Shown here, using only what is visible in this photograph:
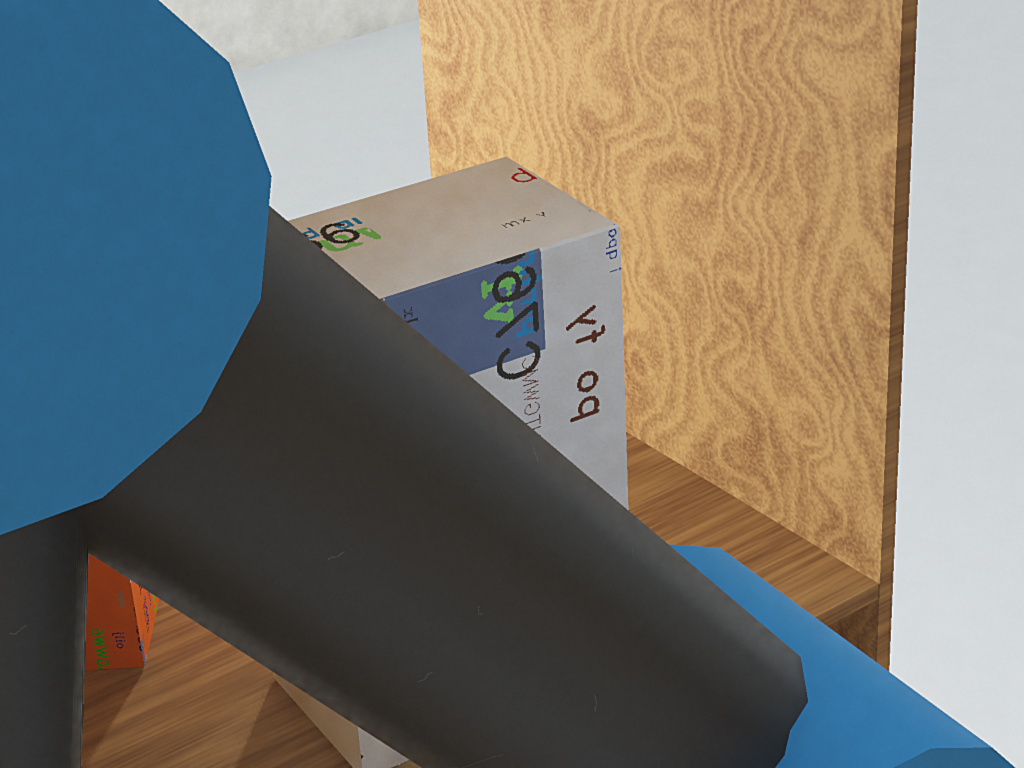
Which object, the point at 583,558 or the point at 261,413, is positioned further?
the point at 583,558

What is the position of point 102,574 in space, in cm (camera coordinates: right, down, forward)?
(-12.6, 5.9, 67.2)

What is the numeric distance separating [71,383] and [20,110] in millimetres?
41

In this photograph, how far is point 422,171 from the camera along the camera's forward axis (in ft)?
13.145

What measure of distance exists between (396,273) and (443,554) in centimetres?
22.3

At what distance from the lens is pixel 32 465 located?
1.007 ft

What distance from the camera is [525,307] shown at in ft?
1.959

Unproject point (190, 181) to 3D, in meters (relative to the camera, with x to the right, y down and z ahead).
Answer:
(-0.045, -0.028, 0.303)

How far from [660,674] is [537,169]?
1.325ft

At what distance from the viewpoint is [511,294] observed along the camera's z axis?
23.33 inches

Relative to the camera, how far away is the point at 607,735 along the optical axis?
0.406m

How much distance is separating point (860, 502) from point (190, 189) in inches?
17.12

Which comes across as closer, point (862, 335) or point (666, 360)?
point (862, 335)

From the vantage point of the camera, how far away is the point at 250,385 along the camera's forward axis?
0.337 metres

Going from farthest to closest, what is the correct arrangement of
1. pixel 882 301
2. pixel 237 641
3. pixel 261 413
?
pixel 882 301
pixel 237 641
pixel 261 413

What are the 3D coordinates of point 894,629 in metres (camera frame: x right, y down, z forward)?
(0.476, 0.305, 2.716)

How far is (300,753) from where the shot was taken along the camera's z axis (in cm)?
65.0

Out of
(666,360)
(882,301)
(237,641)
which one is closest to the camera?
(237,641)

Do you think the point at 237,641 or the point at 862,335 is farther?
the point at 862,335

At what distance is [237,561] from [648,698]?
0.095 metres

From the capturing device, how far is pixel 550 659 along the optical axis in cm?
39.0

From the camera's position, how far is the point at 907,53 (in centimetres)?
62.1

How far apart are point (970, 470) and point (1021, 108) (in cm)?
130.7
